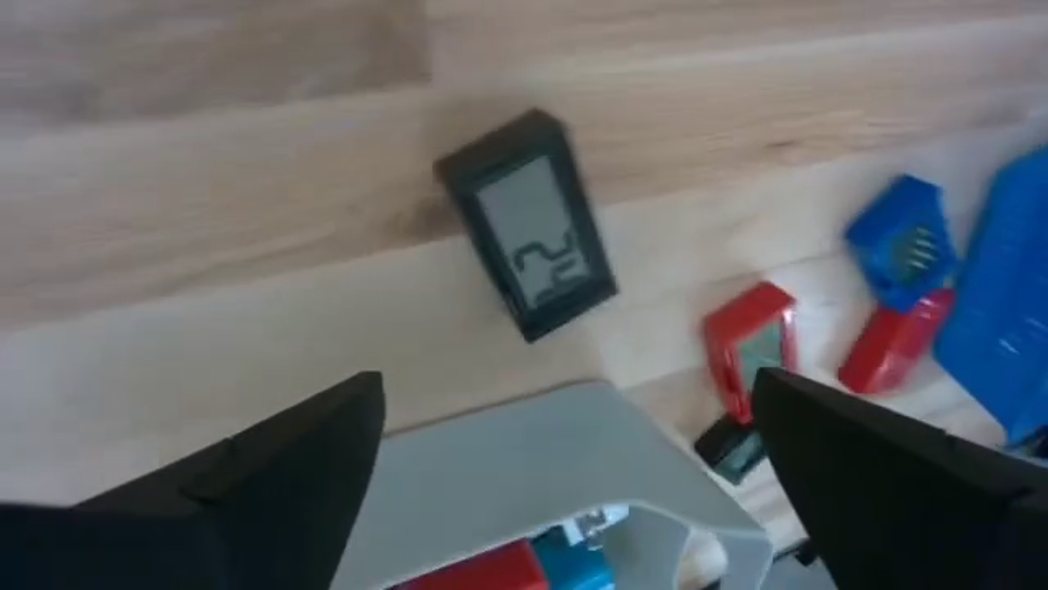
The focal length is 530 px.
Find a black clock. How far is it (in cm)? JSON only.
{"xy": [511, 179], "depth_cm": 14.5}
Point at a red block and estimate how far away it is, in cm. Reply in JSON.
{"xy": [893, 343], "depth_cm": 26.9}
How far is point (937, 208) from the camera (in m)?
0.22
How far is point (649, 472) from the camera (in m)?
0.17
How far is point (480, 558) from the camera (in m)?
0.18
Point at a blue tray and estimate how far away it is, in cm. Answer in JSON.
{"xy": [991, 346], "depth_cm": 27.9}
